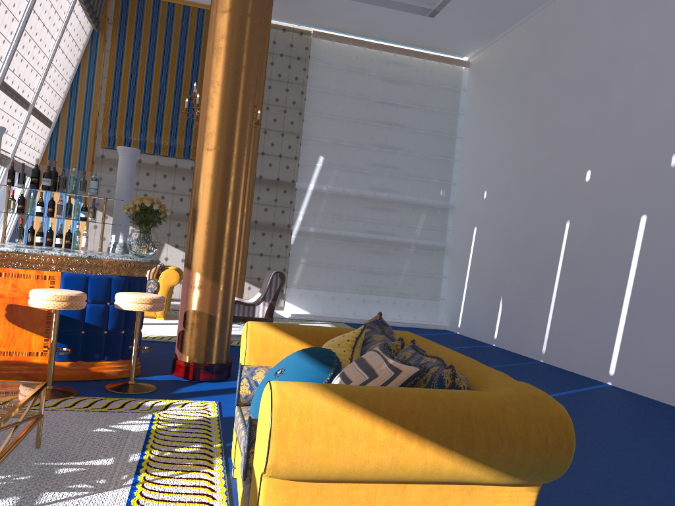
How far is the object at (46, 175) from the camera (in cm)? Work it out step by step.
Opposite edges: (48, 160), (45, 190)
Real size ≈ 30.0 cm
Size in pixels = √((48 - 45)² + (190 - 160)²) = 30 px
Focal length ≈ 580 px
Depth = focal length × real size / size in pixels = 580 × 30.0 / 30 = 580.0 cm
